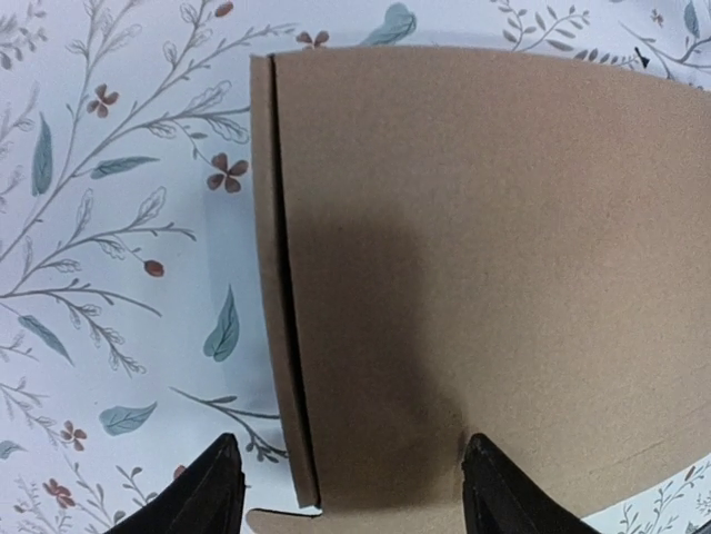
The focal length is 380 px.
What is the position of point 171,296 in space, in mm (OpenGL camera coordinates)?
(-63, -12, -122)

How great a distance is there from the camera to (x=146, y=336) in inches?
4.80

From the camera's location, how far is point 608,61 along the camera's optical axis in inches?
4.85

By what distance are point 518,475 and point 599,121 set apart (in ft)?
0.354

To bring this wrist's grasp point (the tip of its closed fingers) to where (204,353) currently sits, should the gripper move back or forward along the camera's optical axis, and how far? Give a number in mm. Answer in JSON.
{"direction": "forward", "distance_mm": 31}

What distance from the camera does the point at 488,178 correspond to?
3.85 inches

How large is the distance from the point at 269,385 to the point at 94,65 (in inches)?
5.61

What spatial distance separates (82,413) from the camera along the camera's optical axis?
123 mm

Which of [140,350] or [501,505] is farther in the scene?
[140,350]

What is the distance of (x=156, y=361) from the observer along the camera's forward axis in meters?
0.123

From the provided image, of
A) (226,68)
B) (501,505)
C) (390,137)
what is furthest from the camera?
(226,68)

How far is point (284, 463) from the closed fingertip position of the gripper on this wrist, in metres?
0.050

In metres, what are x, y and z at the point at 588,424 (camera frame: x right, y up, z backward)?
(0.077, -0.053, -0.099)

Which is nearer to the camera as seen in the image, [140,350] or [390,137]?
[390,137]

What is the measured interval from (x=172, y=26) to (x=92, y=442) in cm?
17.3

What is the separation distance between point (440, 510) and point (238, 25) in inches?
6.91

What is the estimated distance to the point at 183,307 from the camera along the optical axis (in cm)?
12.2

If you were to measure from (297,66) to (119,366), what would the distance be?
0.402ft

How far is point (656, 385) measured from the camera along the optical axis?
0.102 meters

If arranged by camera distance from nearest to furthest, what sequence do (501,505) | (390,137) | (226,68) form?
(501,505)
(390,137)
(226,68)

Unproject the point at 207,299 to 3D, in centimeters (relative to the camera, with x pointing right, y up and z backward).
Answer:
(-4.9, -1.3, -12.2)

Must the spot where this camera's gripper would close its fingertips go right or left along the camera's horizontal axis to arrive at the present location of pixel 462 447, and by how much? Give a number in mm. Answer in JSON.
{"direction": "right", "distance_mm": 31}

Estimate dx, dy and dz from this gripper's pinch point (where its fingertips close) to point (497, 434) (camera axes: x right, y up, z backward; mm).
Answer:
(41, 3, -4)

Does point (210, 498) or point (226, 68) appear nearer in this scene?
point (210, 498)

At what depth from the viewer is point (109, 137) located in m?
0.116

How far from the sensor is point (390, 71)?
0.096m
